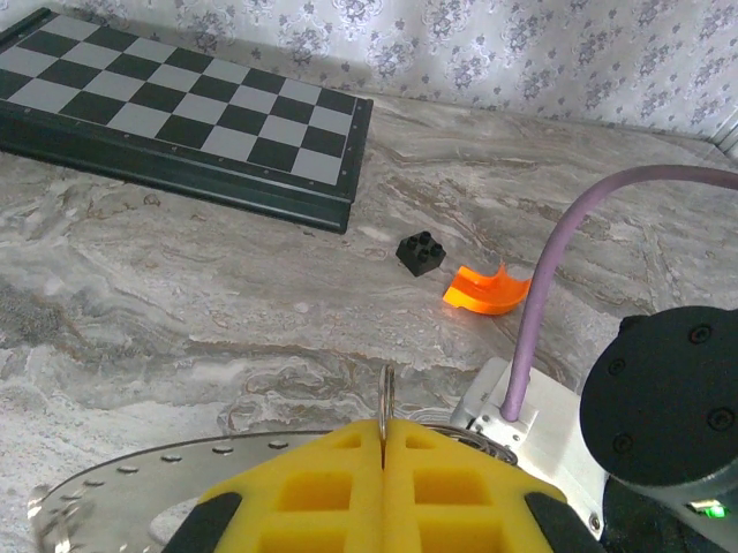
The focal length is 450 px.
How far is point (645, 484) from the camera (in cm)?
11.8
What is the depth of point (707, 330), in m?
0.127
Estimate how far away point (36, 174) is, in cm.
37.9
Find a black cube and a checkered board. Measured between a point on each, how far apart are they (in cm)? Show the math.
Black cube: at (421, 251), depth ≈ 40.0 cm
Checkered board: at (185, 110), depth ≈ 41.7 cm
Gap across the image ≈ 25.4 cm
Depth gap = 41.7 - 40.0 = 1.7 cm
Total distance = √(gap across the image² + depth gap²) = √(25.4² + 1.7²) = 25.5 cm
